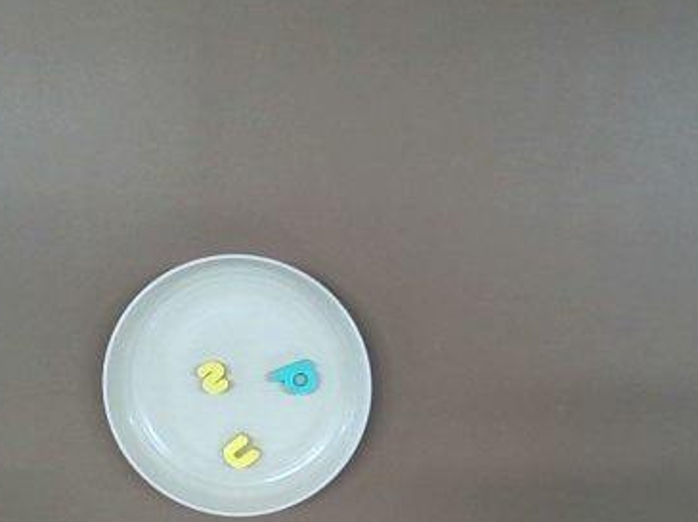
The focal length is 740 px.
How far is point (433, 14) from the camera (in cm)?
52.4
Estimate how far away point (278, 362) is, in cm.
56.2
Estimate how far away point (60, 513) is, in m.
0.589
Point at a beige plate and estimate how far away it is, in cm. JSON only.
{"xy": [138, 436], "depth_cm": 56.4}
